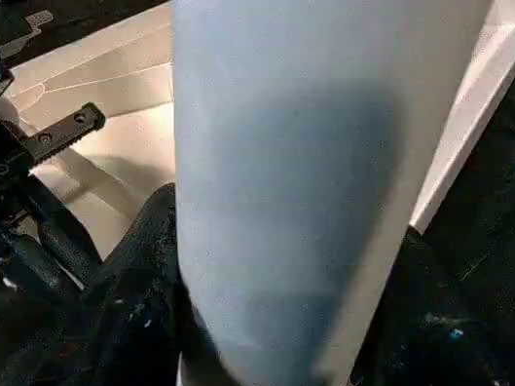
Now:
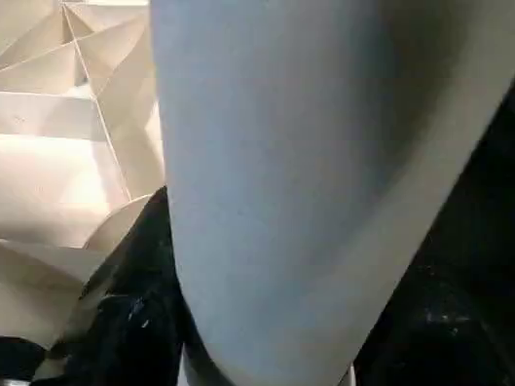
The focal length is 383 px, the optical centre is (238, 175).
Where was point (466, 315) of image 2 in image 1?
on the gripper
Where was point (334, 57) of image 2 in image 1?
out of view
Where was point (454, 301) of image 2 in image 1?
on the gripper
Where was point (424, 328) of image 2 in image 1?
on the gripper
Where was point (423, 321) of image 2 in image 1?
on the gripper
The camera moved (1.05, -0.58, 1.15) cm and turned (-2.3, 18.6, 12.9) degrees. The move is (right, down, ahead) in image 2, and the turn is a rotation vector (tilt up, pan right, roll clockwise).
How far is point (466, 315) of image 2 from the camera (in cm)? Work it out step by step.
Match in image 1: it moves with the camera, so can't triangulate
Depth ≈ 6.3 cm
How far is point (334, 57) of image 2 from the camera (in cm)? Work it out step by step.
Match in image 1: out of view, so can't triangulate
Depth ≈ 4.1 cm
